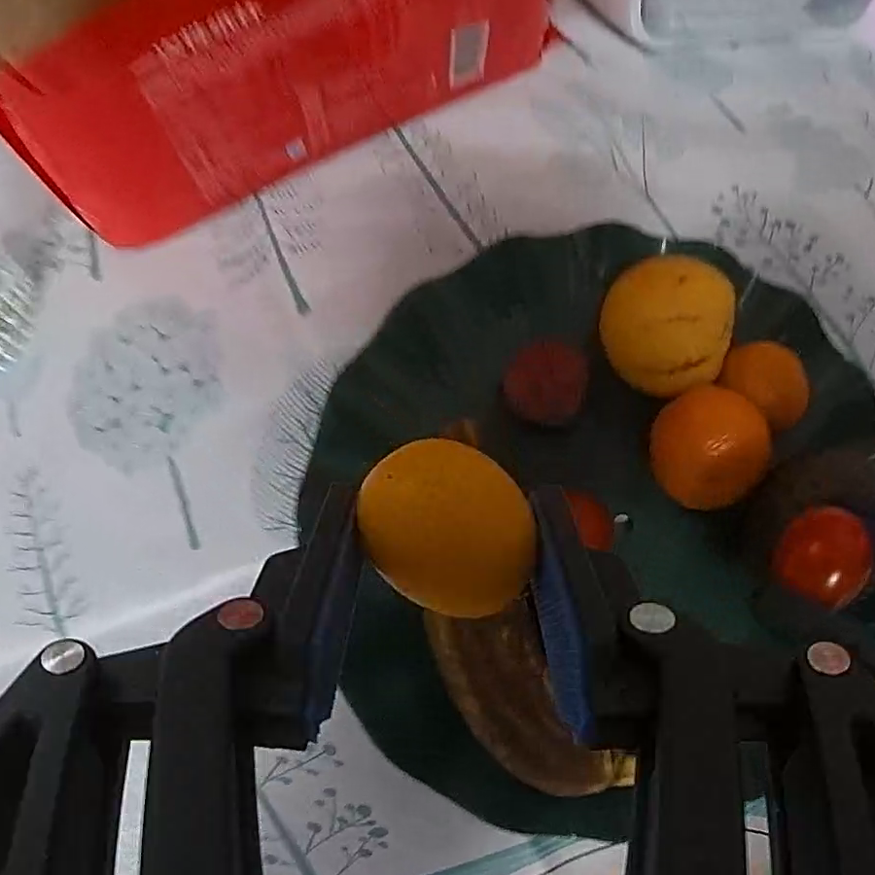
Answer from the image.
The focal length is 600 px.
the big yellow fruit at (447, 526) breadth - 3.6 cm
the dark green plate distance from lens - 23.1 cm
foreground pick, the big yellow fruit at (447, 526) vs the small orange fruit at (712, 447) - the big yellow fruit
